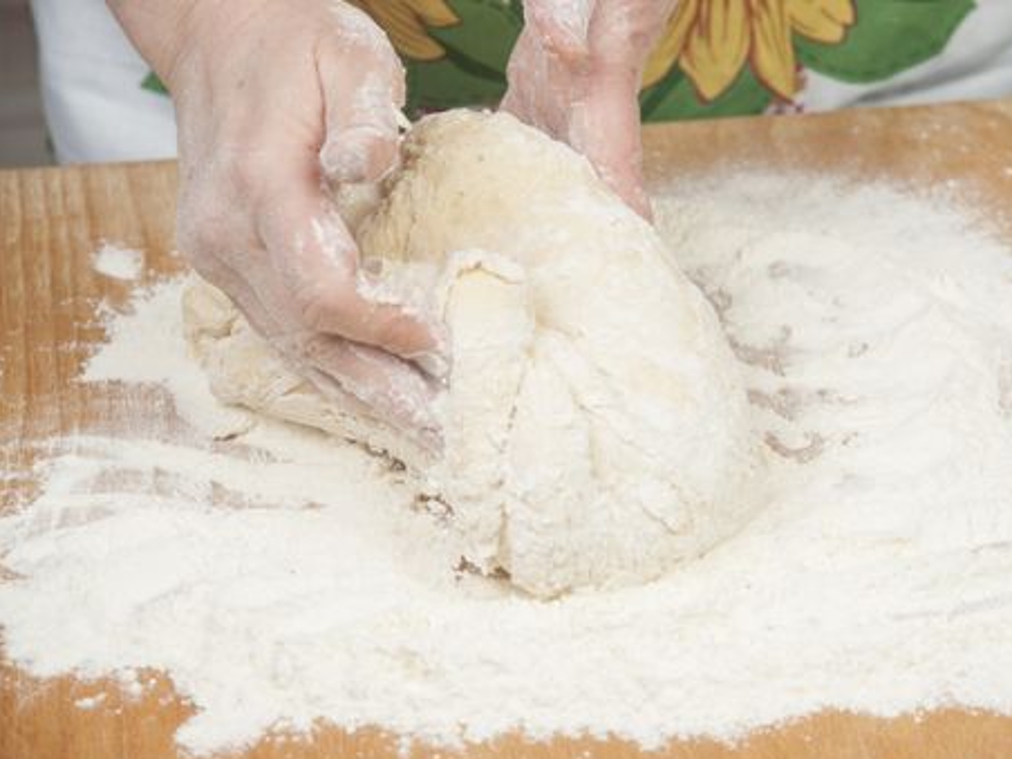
The ball of dough is how far from the camera, in millimetres?
=> 995
Point (825, 269) is how far from the camera, in millimetres?
=> 1194
Point (372, 341) is how far from the camera, in millimetres?
=> 999
Point (99, 265) is how far from the camera, in millimetres?
=> 1234
Point (628, 549) is how far from the camera, in millimetres?
=> 998
dist the ball of dough at (545, 363) to point (825, 269), in millimetres?
=> 245
What is the distance between point (99, 265) and point (628, 549), measured point to point, in millimetres?
=> 376
